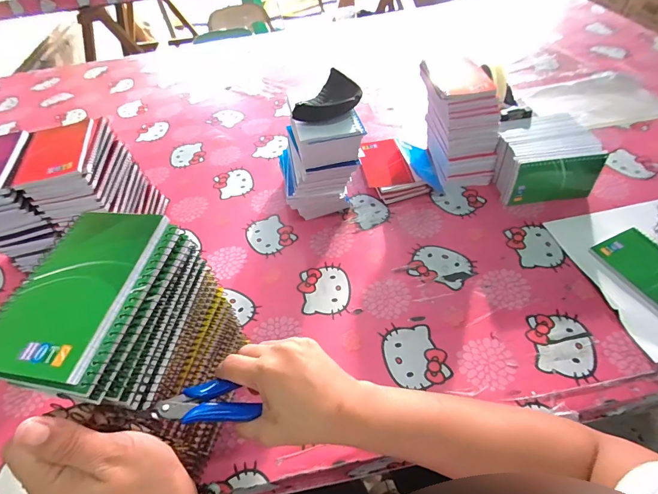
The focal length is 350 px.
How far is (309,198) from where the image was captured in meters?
0.546

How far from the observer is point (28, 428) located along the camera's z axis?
0.190m

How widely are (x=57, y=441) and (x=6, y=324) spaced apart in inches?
3.61

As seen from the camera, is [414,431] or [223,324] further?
[223,324]

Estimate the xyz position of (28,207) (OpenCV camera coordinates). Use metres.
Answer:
(-0.411, -0.055, 0.473)

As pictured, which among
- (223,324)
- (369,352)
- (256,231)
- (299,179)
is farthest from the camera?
(256,231)

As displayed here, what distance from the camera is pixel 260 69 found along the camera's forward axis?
1.003m

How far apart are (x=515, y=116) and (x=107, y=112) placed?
3.076 ft

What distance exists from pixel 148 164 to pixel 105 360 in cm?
60.7

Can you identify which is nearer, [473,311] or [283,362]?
[283,362]

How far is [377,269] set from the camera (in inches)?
20.40

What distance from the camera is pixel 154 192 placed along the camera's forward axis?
0.611m

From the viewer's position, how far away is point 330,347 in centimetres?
45.3

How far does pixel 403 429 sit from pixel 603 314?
35.2cm

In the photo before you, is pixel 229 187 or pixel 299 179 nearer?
pixel 299 179

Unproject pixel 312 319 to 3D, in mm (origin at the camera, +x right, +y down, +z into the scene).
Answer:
(-23, 99, 476)

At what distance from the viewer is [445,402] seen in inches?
11.41

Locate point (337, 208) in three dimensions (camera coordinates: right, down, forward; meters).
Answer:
(0.014, -0.064, 0.578)

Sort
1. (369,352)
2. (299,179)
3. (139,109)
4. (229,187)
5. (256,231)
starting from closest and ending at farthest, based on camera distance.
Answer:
(369,352)
(299,179)
(256,231)
(229,187)
(139,109)

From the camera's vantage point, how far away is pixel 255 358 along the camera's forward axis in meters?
0.271

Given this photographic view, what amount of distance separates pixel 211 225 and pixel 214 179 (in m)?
0.121

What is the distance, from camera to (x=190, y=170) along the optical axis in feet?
2.305

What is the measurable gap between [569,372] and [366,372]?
0.237 metres
